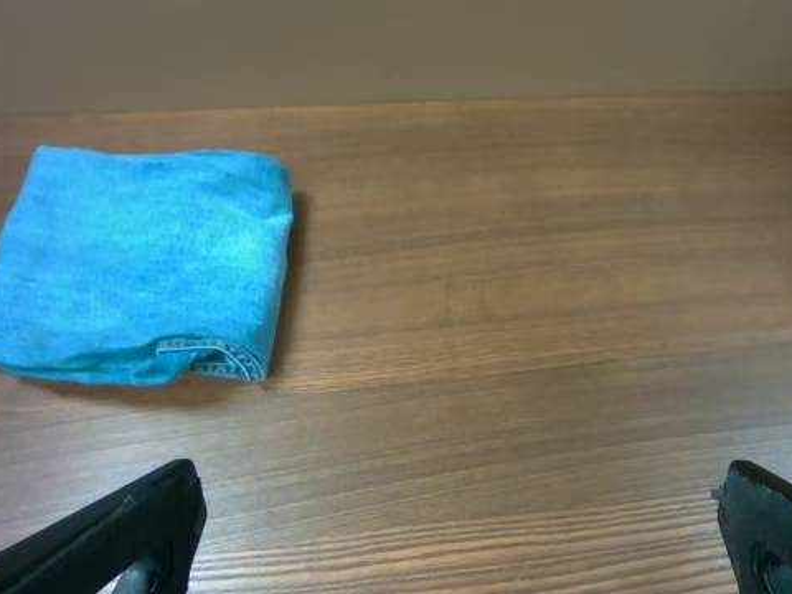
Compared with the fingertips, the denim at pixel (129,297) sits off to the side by 0.28 m to the left.
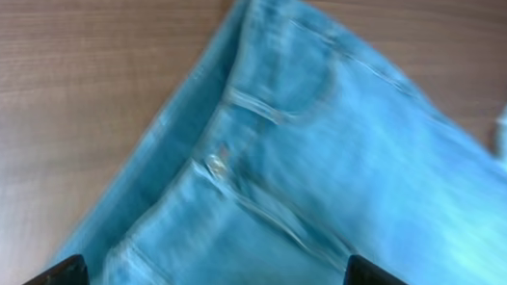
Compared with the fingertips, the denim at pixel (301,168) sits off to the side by 0.08 m to the right.
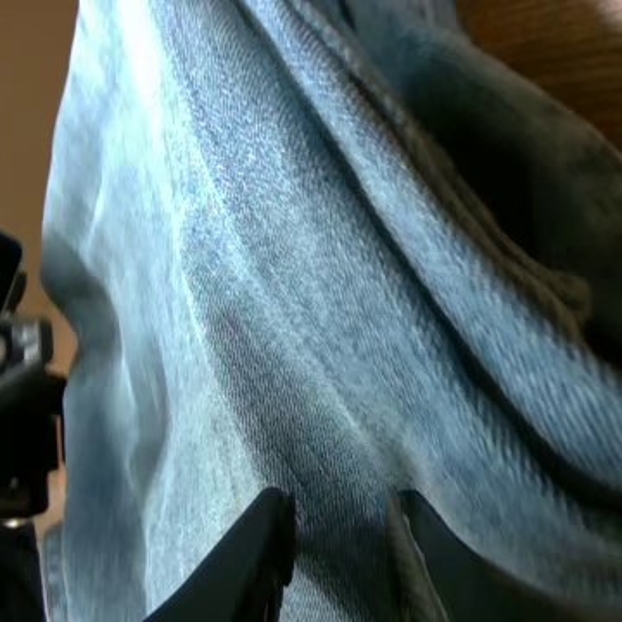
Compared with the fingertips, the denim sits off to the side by 0.01 m to the right.
